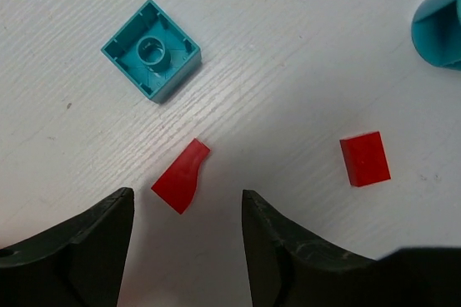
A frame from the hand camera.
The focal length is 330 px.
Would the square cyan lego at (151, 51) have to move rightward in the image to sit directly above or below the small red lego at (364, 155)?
yes
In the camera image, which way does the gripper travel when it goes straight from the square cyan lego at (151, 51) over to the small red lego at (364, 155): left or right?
right
